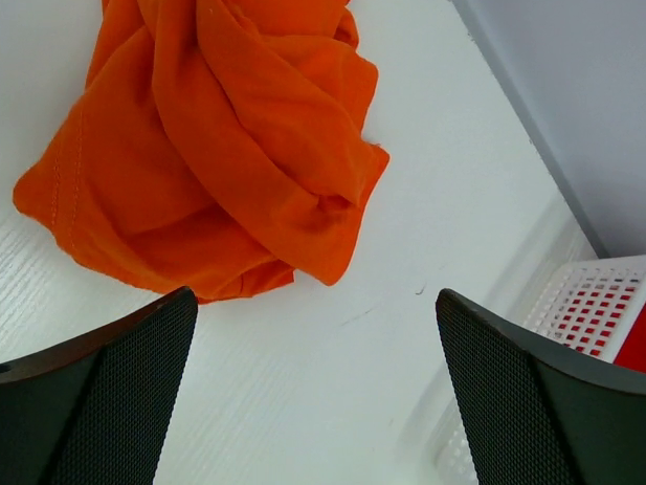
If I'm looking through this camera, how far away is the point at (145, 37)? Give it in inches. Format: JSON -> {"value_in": 7.3}
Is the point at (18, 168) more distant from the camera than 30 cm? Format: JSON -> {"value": false}
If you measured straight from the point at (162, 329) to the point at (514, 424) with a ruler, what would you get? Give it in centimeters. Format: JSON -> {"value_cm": 9.3}
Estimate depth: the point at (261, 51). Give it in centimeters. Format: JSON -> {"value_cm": 18.0}
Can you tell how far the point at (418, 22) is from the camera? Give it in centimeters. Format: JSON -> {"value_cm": 32.2}
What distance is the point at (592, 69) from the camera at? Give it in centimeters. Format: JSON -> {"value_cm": 34.7}
